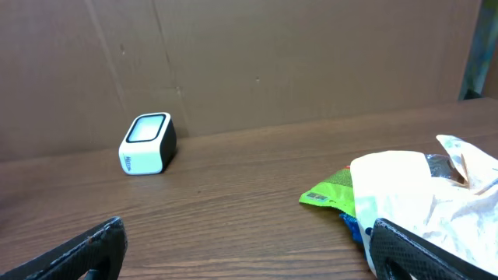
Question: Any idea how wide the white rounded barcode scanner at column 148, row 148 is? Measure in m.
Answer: 0.111 meters

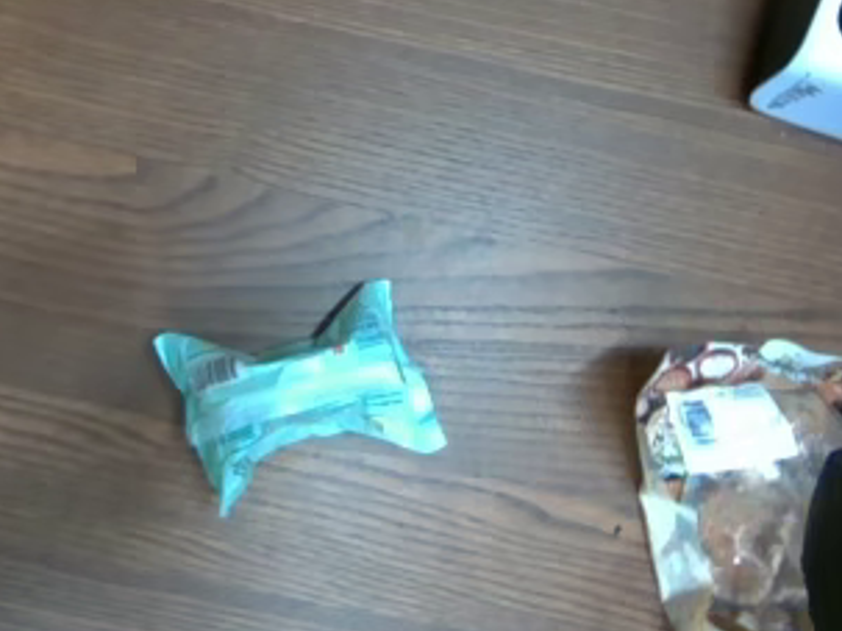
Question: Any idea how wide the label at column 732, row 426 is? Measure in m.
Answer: 0.052 meters

